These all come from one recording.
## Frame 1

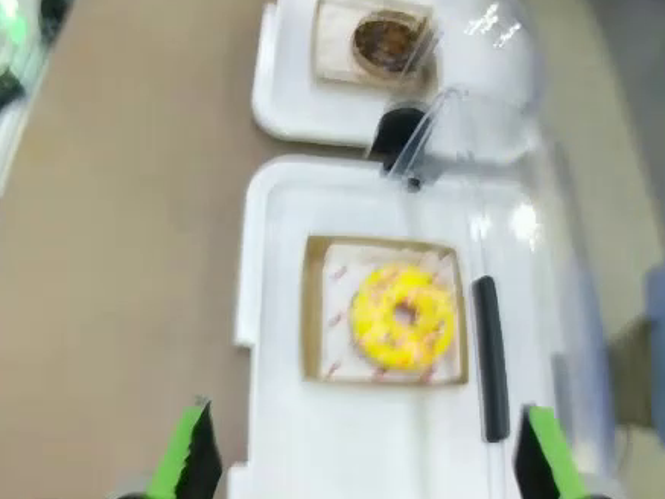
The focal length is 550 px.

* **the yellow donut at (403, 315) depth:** 475mm
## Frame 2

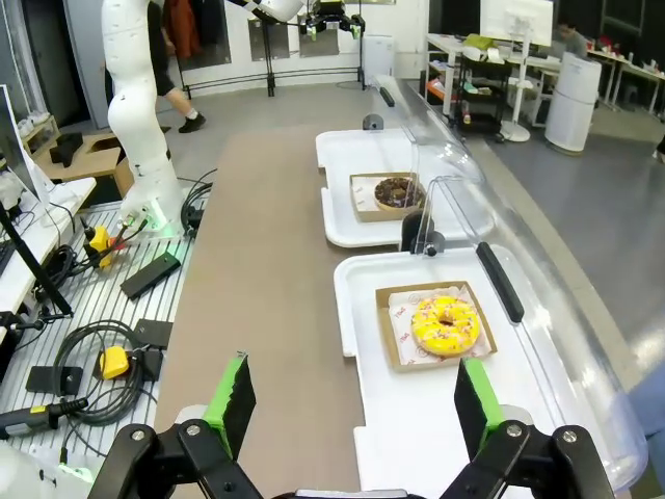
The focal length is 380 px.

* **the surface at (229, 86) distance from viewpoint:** 3964mm
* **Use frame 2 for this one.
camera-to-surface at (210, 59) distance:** 3703mm
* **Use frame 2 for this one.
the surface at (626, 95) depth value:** 3923mm
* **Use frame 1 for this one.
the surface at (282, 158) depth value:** 517mm
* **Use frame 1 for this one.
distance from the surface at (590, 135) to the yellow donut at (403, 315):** 1719mm
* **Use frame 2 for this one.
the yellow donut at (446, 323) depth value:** 507mm
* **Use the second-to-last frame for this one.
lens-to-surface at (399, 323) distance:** 472mm
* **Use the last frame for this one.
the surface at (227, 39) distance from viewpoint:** 3578mm
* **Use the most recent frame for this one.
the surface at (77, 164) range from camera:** 2211mm
